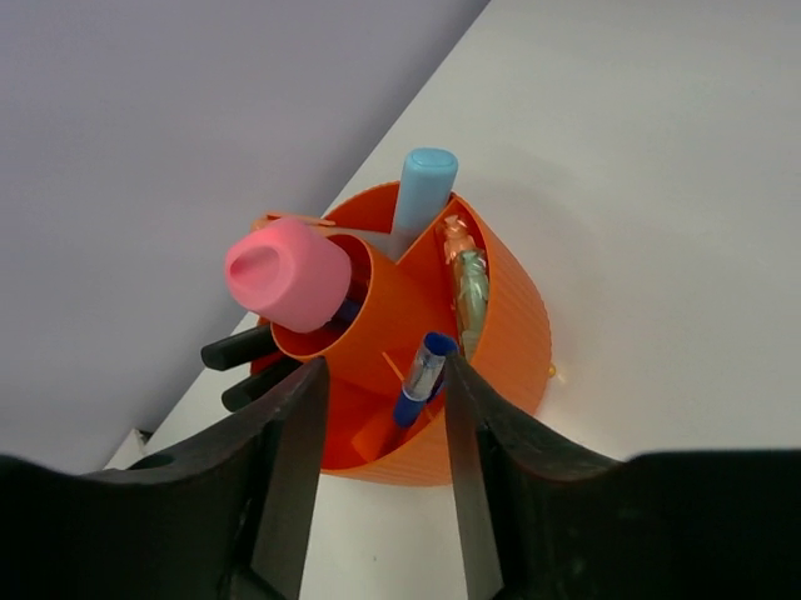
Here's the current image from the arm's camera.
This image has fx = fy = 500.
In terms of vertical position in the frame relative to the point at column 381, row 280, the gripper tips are further down.
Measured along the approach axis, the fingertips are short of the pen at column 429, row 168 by 10.2 cm.
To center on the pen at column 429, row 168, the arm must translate right.
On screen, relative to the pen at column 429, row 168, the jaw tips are lower.
